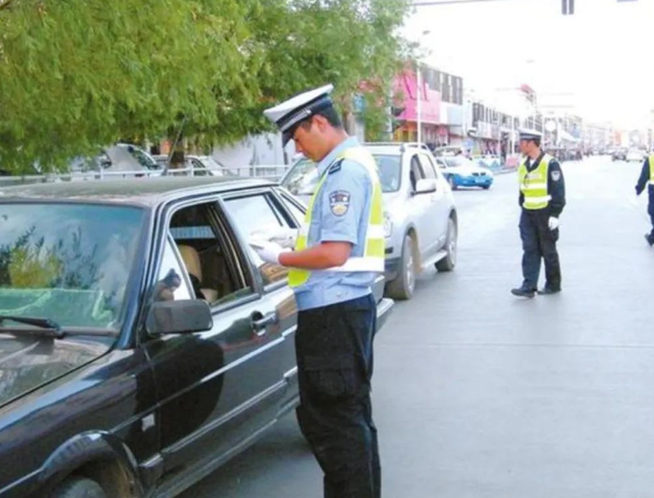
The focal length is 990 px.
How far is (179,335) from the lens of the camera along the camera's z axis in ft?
13.2

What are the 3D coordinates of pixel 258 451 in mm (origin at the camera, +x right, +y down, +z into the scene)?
(-393, 1159, 5693)

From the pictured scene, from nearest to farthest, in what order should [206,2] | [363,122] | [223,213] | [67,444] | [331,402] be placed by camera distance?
[67,444] < [331,402] < [223,213] < [206,2] < [363,122]

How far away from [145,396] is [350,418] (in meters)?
0.83

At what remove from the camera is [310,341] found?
3965 mm

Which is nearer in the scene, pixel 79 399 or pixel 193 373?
pixel 79 399

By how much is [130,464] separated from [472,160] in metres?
39.2

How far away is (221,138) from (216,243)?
15310 millimetres

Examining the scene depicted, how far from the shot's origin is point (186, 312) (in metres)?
3.83

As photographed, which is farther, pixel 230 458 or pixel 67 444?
pixel 230 458

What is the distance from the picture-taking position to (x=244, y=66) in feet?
37.5

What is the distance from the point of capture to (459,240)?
17554mm

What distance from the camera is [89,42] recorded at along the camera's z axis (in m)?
7.92

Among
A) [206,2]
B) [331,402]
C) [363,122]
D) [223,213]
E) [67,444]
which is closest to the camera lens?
[67,444]

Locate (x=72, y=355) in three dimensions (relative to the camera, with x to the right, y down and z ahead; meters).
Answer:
(-0.92, 0.39, 3.61)

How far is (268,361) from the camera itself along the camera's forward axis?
16.0 feet

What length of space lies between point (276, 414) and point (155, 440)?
4.31ft

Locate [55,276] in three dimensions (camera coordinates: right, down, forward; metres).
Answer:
(-1.13, 0.11, 4.15)

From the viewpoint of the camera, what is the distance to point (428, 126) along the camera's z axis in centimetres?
7105

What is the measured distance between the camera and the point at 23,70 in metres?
7.95

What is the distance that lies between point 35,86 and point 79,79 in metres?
0.38

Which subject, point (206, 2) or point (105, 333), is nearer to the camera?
point (105, 333)

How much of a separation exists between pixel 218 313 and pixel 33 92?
170 inches
